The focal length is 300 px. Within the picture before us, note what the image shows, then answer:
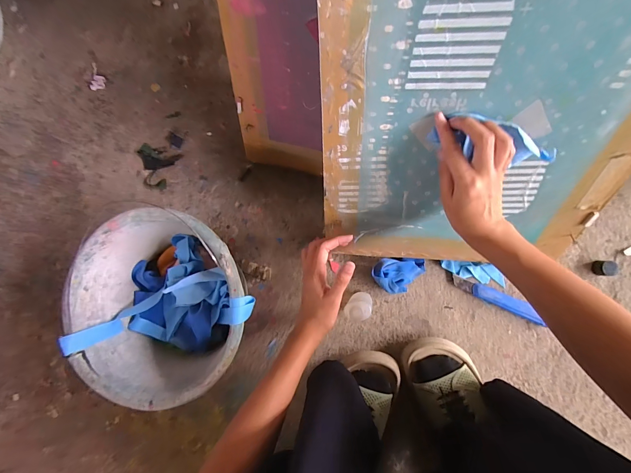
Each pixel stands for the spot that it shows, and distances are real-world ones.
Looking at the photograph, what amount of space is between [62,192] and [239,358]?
484 mm

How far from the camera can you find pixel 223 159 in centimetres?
57.2

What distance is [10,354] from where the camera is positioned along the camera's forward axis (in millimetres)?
579

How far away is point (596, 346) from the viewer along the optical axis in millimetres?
267

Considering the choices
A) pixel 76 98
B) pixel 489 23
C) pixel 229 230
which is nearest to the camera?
pixel 489 23

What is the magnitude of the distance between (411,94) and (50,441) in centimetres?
82.3

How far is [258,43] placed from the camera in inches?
15.18

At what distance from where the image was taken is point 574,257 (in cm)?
48.5

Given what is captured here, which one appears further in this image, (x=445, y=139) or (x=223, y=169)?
(x=223, y=169)

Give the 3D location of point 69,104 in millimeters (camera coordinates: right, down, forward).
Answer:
(-514, -276, 630)

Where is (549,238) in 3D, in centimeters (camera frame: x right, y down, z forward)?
(32.5, 0.2, 42.0)

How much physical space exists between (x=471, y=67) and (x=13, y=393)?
914 mm

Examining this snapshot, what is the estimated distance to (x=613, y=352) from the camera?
25.7 cm

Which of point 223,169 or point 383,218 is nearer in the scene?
point 383,218

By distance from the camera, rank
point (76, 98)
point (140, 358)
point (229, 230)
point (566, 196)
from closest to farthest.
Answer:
point (566, 196) → point (140, 358) → point (229, 230) → point (76, 98)

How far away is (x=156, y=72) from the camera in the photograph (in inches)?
24.20

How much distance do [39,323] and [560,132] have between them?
868mm

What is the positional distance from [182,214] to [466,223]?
0.35 meters

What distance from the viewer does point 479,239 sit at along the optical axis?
0.34 meters

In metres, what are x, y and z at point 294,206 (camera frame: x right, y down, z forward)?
(-0.038, -0.056, 0.555)

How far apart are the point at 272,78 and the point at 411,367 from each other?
0.48 meters

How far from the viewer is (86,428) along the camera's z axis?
0.54m

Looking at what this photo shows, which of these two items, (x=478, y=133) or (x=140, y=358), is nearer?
(x=478, y=133)
